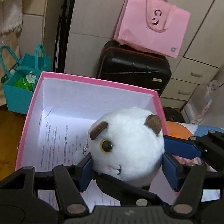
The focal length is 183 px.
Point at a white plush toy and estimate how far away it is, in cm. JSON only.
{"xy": [126, 144], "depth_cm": 12.1}
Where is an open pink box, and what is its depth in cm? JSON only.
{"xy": [92, 80], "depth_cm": 29.4}
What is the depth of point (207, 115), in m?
1.294
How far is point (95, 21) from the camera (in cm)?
83.9
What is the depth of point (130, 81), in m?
0.883
